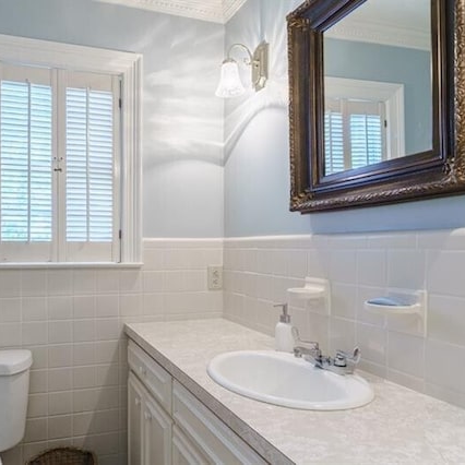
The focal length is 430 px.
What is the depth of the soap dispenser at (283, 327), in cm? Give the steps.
Opposite edges: (281, 303), (286, 352)
Physical size ≈ 17.4 cm
Size in the image = sqrt((286 - 281)^2 + (352 - 303)^2) = 49 px
Depth = focal length * physical size / size in the image = 430 * 17.4 / 49 = 152.7 cm
